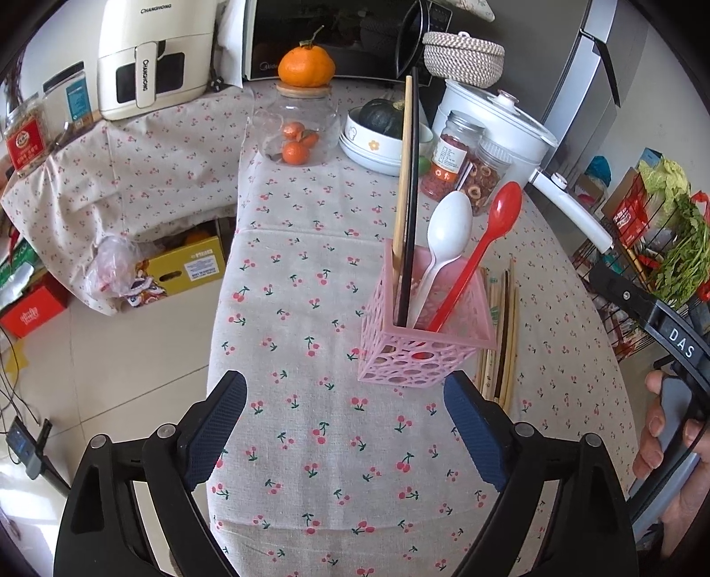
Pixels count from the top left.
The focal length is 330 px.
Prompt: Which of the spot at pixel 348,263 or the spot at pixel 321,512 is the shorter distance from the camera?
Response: the spot at pixel 321,512

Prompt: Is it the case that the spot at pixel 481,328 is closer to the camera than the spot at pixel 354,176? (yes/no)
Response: yes

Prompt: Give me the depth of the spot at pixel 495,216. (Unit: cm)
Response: 17.0 centimetres

